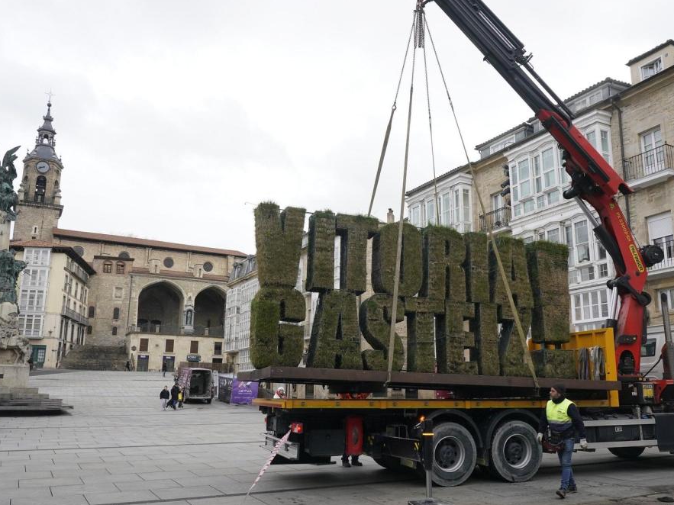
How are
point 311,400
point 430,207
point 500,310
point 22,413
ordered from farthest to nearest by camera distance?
point 430,207 → point 22,413 → point 500,310 → point 311,400

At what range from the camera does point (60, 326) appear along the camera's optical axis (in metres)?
72.7

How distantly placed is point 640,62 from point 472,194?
11134mm

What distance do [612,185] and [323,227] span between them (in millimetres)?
6673

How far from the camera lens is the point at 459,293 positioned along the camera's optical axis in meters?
11.2

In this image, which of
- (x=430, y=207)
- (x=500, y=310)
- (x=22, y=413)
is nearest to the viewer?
(x=500, y=310)

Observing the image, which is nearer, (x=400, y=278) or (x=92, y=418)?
(x=400, y=278)

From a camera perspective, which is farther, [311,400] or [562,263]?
[562,263]

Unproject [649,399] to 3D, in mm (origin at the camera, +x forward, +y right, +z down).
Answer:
(11858, 6292, 2960)

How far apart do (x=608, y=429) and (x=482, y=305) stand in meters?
3.25

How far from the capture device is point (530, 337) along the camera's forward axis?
482 inches

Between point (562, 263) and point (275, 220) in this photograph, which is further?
point (562, 263)

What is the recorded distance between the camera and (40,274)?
71569 mm

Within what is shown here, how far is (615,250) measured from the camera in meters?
12.9

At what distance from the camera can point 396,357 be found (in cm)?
1022

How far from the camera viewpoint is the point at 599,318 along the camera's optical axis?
25018mm

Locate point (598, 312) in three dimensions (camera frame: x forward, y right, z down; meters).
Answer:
(25.28, 11.21, 2.56)

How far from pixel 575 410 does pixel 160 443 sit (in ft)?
39.7

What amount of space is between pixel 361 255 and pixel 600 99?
23218mm

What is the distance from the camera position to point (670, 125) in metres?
24.4

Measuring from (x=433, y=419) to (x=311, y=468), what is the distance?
366 cm

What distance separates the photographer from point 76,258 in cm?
7802

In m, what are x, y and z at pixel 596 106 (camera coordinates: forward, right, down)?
(27.07, 11.89, -6.69)
